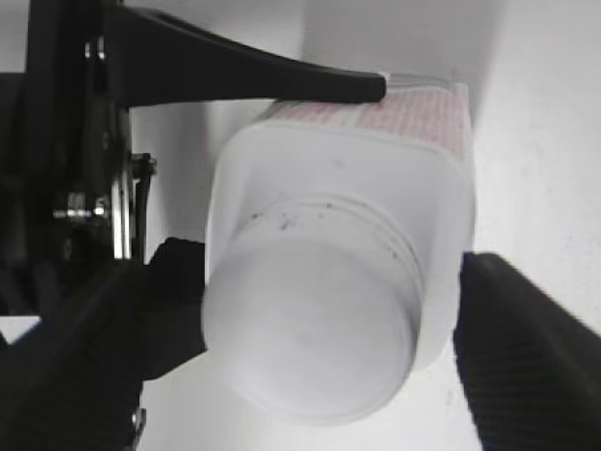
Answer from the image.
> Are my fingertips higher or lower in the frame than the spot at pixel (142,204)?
lower
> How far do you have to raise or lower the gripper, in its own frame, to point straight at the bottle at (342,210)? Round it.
2 centimeters up
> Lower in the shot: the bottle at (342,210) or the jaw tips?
the jaw tips
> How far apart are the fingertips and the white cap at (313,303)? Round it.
2 centimeters
